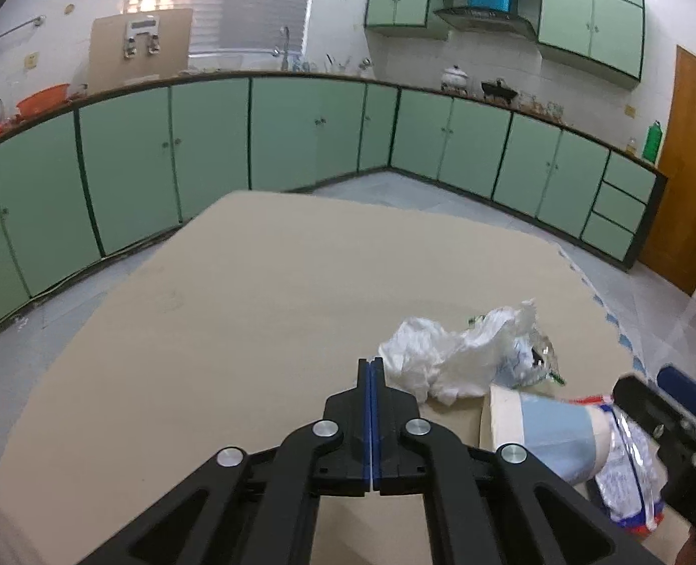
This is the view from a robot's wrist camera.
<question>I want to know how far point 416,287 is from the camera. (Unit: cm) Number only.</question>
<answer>29</answer>
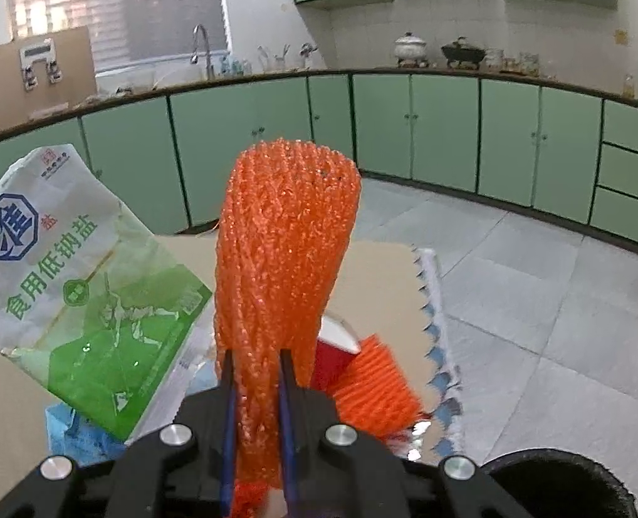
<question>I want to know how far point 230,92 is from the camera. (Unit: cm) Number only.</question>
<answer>180</answer>
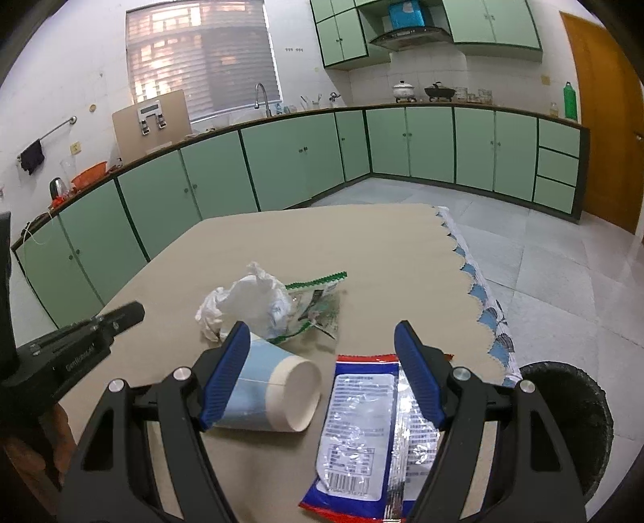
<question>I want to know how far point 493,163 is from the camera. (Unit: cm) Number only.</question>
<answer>149</answer>
